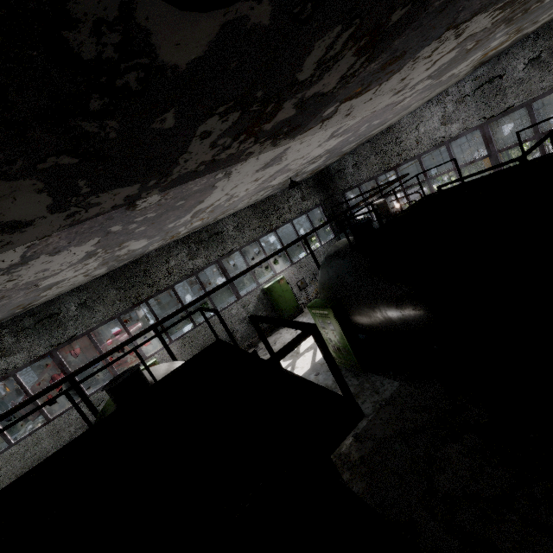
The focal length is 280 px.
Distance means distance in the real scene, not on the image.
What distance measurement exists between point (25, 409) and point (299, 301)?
1940cm

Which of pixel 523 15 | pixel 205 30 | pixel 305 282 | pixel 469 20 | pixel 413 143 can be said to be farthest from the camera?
pixel 305 282

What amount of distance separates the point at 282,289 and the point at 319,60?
13053 millimetres

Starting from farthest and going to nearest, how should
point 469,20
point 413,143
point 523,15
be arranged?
point 413,143, point 523,15, point 469,20

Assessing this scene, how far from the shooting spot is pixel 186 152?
152 inches

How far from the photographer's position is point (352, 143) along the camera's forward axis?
12.5 meters

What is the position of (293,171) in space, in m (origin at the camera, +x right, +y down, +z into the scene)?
(0.69, -4.32, 11.39)

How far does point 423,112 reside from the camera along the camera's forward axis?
1197 centimetres

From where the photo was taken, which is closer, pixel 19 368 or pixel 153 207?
pixel 153 207

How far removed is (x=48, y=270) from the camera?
20.8 feet

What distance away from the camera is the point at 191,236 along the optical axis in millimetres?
14102

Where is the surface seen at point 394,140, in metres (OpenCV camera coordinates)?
(5.77, -6.65, 13.52)

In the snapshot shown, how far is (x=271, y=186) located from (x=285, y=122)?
781 cm

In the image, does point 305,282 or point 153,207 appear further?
point 305,282

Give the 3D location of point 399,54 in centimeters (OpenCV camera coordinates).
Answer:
(197, -355, 443)

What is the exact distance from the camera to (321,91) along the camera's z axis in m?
4.23

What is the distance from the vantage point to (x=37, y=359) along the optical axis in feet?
36.1

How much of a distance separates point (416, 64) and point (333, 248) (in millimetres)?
5471

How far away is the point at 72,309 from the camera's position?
457 inches

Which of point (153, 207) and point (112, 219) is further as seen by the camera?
point (153, 207)

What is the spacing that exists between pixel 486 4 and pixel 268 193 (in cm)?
1093

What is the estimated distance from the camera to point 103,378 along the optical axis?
18.4 metres

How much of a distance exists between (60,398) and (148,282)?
13927mm
